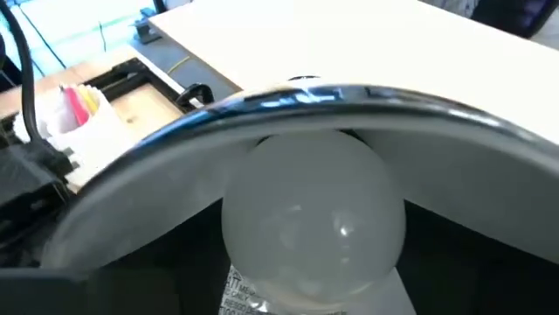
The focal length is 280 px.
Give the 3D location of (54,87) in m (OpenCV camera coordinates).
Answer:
(-0.531, -0.167, 0.648)

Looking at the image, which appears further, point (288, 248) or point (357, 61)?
point (357, 61)

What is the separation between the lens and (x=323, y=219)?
7.8 cm

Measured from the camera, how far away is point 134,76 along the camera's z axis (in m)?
0.66

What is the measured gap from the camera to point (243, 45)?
79.8 centimetres

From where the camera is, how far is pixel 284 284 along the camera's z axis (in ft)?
0.26

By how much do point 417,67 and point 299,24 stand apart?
1.244 ft

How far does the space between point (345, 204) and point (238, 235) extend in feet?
0.10

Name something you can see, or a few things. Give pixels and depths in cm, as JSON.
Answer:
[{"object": "white frosted lightbulb", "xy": [315, 218], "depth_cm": 7.8}]

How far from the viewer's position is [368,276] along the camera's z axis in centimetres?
7.8

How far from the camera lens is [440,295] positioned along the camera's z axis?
0.07 metres

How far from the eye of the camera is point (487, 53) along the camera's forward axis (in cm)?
78.9

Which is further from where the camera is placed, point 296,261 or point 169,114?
point 169,114

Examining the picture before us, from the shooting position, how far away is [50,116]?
1.410 feet

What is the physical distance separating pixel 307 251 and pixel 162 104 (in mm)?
618

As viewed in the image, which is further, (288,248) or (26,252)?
(26,252)

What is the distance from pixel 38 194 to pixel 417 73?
0.78 meters

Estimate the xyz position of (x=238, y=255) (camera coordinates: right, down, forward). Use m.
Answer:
(-0.013, 0.028, 0.083)
